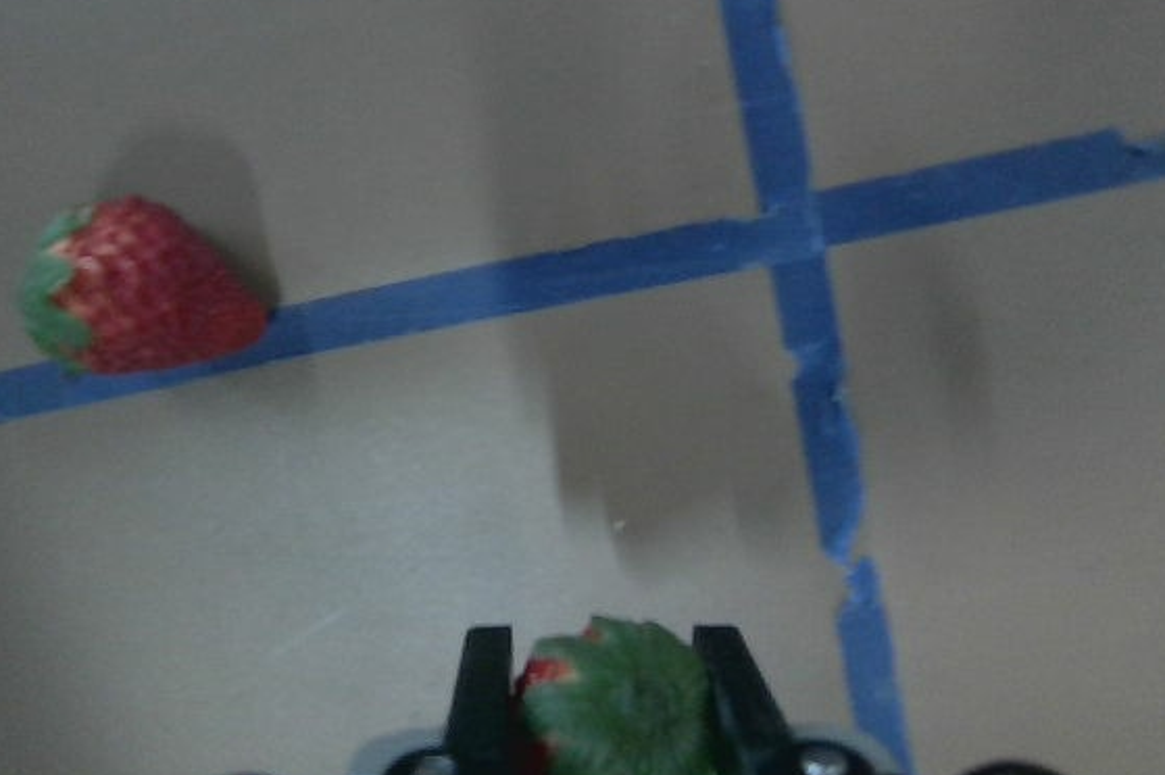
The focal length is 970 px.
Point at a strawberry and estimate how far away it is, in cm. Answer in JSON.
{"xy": [124, 292], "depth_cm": 15.3}
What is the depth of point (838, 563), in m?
0.180
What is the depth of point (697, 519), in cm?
18.1
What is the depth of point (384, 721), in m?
0.198
